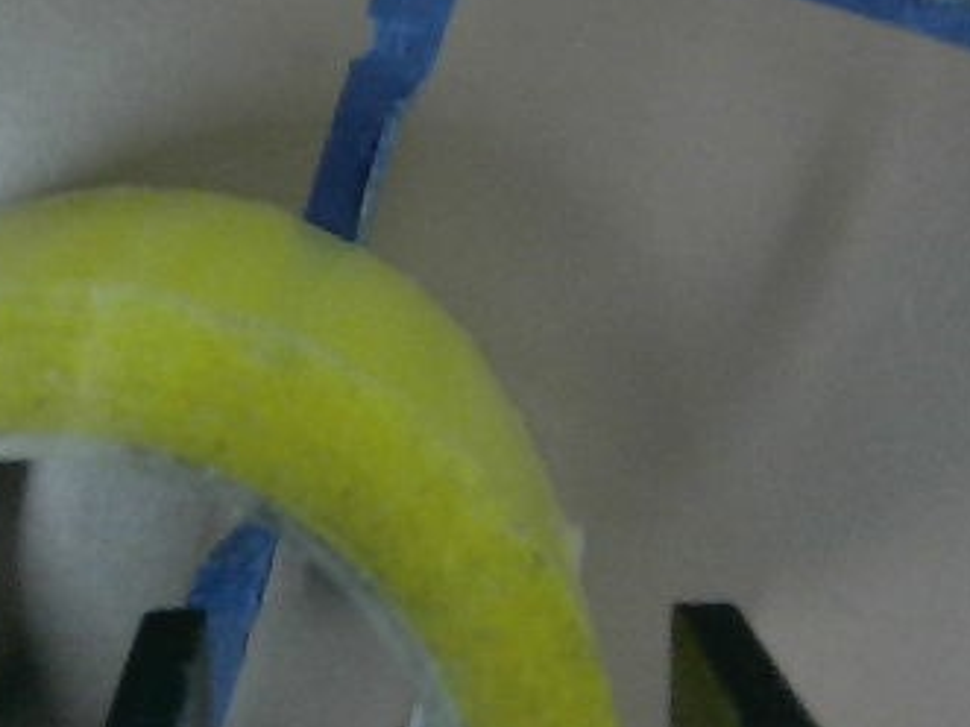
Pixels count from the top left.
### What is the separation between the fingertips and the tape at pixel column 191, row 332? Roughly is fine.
~6 cm

